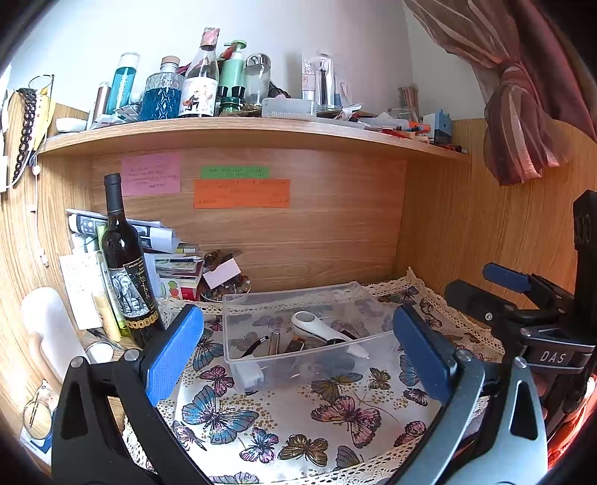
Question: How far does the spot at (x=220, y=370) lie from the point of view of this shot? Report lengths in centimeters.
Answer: 28.7 centimeters or so.

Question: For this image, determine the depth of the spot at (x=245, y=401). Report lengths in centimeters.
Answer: The depth is 23.8 centimeters.

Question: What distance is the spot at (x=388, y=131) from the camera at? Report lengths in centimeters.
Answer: I'd say 30.0 centimeters.

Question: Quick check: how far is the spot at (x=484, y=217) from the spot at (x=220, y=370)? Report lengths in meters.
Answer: Around 0.527 meters, point to point.

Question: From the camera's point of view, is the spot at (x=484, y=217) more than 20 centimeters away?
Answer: Yes.

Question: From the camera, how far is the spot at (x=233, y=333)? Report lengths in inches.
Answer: The spot at (x=233, y=333) sits about 14.8 inches away.

